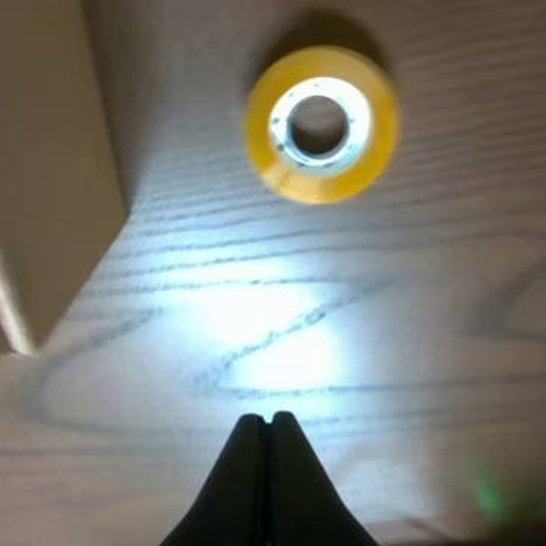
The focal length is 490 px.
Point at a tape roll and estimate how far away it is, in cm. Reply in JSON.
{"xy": [314, 179], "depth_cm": 18.8}
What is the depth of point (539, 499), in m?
0.289
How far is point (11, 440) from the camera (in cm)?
27.1
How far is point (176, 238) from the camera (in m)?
0.218
